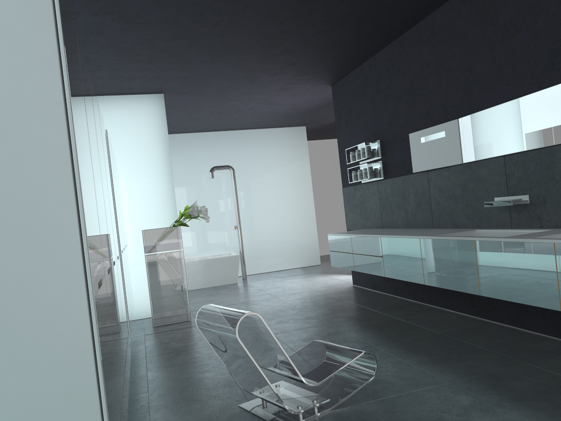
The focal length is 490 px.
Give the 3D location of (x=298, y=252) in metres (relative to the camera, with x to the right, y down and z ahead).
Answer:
(0.49, 0.85, 13.00)

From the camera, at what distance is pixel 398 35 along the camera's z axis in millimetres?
6736

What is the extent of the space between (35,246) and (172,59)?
17.7 ft

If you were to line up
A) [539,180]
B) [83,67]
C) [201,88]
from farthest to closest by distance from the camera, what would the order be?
[201,88], [539,180], [83,67]

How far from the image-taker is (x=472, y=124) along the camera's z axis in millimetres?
5515

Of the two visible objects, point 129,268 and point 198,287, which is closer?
point 129,268

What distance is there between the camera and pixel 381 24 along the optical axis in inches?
246

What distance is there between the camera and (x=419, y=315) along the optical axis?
6306 mm

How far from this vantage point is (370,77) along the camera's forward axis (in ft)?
25.4

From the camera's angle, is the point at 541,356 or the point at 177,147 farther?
the point at 177,147

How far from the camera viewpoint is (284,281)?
10.8 m

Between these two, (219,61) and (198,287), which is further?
(198,287)

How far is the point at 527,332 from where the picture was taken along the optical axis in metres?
5.06

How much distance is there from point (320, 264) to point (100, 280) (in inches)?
435

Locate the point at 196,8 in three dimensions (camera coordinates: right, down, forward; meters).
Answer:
(-0.90, -2.27, 5.18)

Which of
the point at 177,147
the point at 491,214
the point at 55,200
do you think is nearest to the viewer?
the point at 55,200

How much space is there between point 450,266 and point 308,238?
8108mm

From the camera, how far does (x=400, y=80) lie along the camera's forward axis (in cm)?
691

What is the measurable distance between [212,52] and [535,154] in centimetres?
421

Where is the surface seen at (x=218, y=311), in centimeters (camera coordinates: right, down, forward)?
(-45, 66, 354)

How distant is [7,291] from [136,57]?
5336mm

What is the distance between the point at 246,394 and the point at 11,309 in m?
2.72

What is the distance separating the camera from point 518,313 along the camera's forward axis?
5.21 m
